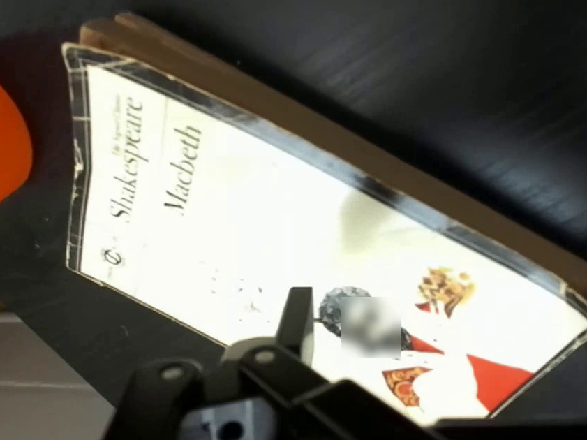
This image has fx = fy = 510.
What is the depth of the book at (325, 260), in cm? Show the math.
Actual size ≈ 17.4 cm
Opposite edges: (73, 125), (540, 376)
Apparent size = sqrt((540 - 73)^2 + (376 - 125)^2) = 530 px
Distance from the camera = focal length * actual size / apparent size = 510 * 17.4 / 530 = 16.7 cm
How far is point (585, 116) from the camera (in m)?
0.14
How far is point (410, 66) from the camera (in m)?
0.15
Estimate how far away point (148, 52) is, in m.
0.15
